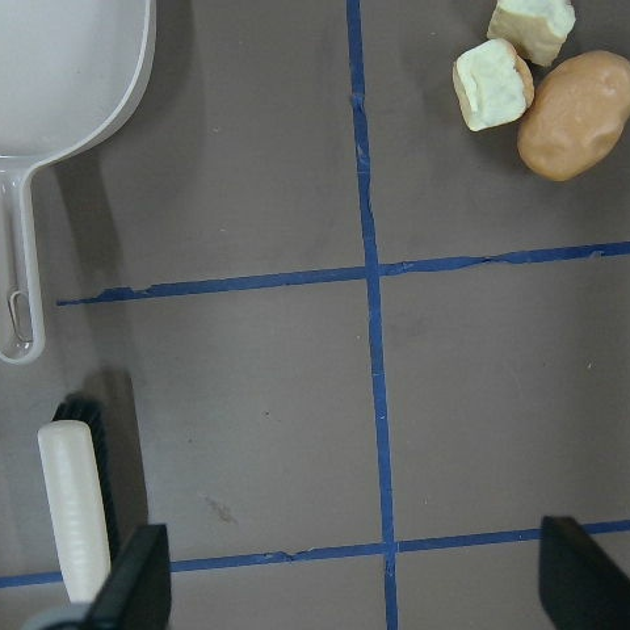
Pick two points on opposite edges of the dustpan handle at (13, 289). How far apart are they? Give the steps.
Real size ≈ 13.0 cm
Opposite edges: (4, 172), (19, 362)
Size in pixels = √((19 - 4)² + (362 - 172)²) = 191 px
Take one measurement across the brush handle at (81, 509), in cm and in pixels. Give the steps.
Real size ≈ 3.7 cm
Opposite edges: (52, 514), (102, 506)
Size in pixels = √((102 - 52)² + (514 - 506)²) = 51 px
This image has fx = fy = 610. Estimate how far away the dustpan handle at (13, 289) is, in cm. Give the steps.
Depth = focal length · real size / size in pixels = 610 · 13.0 / 191 = 41.5 cm
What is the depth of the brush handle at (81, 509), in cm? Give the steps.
Depth = focal length · real size / size in pixels = 610 · 3.7 / 51 = 44.3 cm
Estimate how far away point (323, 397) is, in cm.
49.9
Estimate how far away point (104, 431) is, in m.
0.501
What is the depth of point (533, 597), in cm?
53.2
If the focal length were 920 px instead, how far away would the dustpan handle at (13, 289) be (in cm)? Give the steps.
Depth = focal length · real size / size in pixels = 920 · 13.0 / 191 = 62.6 cm
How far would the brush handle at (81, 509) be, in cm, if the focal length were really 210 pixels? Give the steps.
Depth = focal length · real size / size in pixels = 210 · 3.7 / 51 = 15.2 cm
